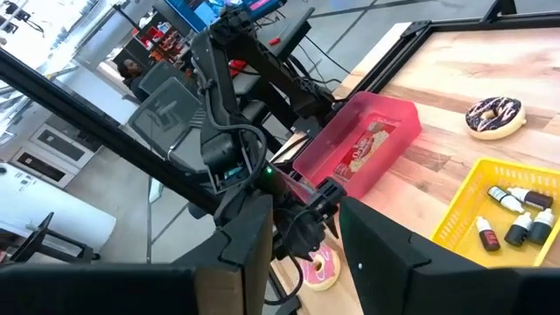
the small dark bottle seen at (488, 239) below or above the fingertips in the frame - below
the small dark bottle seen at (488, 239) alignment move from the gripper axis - right by 27.3 centimeters, then down by 18.1 centimeters
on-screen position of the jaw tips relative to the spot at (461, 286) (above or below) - above
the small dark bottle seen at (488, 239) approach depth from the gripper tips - 22.6 centimeters
